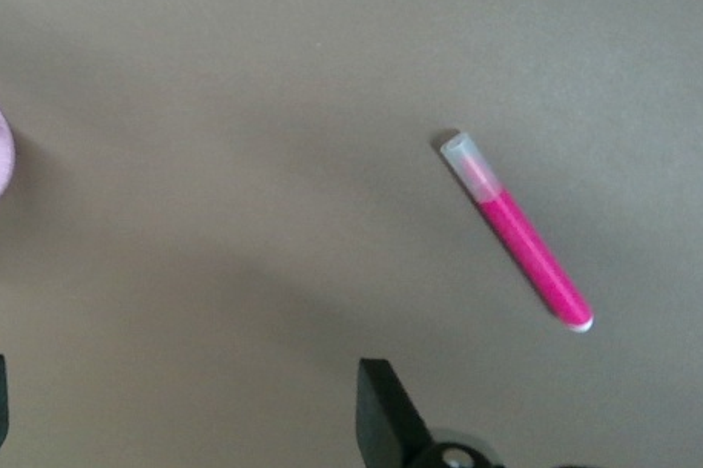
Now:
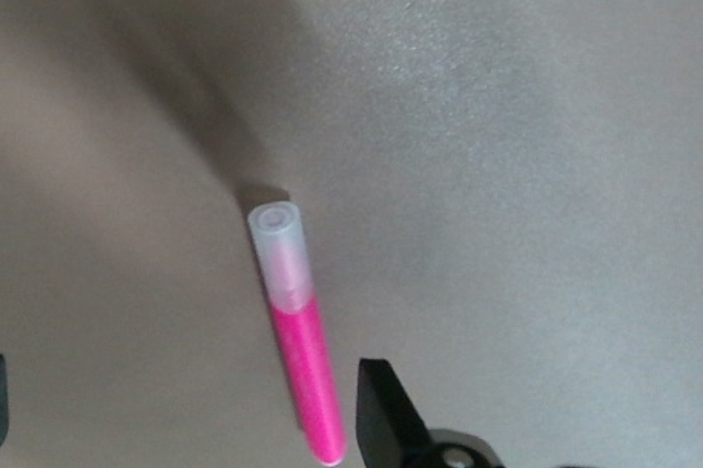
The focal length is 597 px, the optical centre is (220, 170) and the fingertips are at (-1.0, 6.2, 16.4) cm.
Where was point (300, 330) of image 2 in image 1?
[504, 212]
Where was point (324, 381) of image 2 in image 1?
[540, 250]
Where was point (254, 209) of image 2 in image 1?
[442, 146]
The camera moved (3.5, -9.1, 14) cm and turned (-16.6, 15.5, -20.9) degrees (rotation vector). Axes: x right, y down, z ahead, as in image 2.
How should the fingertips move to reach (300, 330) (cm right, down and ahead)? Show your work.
In image 1: (504, 212)
Lens distortion: small
Without the rotation = (504, 212) rotated by (16.6, -15.5, 20.9) degrees = (327, 107)
Disparity in y = 107 - 330 = -223 px
Pixels from centre = 107 - 170 = -63 px
Depth = (focal length * move down - pixels from centre * move ahead) / disparity = (597 * (-9.1) - (-63) * 14) / (-223) = (-5432.7 - (-882)) / (-223) = -4550.7 / (-223) = 20.4 cm
Right of the camera = (x - centre x) * depth / focal length = (300 - 220) * 20.4 / 597 = 2.7 cm
Down from the camera = (y - centre y) * depth / focal length = (330 - 170) * 20.4 / 597 = 5.5 cm
Offset = (right, down, depth) - fingertips = (2.7, 5.5, 20.4) - (-1.0, 6.2, 16.4) = (3.7, -0.7, 4.0) cm
Would the fingertips close on that exact spot? no
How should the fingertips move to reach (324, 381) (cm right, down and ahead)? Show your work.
In image 1: (540, 250)
Lens distortion: small
Without the rotation = (540, 250) rotated by (16.6, -15.5, 20.9) degrees = (340, 149)
Disparity in y = 149 - 381 = -232 px
Pixels from centre = 149 - 170 = -21 px
Depth = (focal length * move down - pixels from centre * move ahead) / disparity = (597 * (-9.1) - (-21) * 14) / (-232) = (-5432.7 - (-294)) / (-232) = -5138.7 / (-232) = 22.1 cm
Right of the camera = (x - centre x) * depth / focal length = (324 - 220) * 22.1 / 597 = 3.8 cm
Down from the camera = (y - centre y) * depth / focal length = (381 - 170) * 22.1 / 597 = 7.8 cm
Offset = (right, down, depth) - fingertips = (3.8, 7.8, 22.1) - (-1.0, 6.2, 16.4) = (4.8, 1.6, 5.7) cm
Would the fingertips close on that exact spot? no
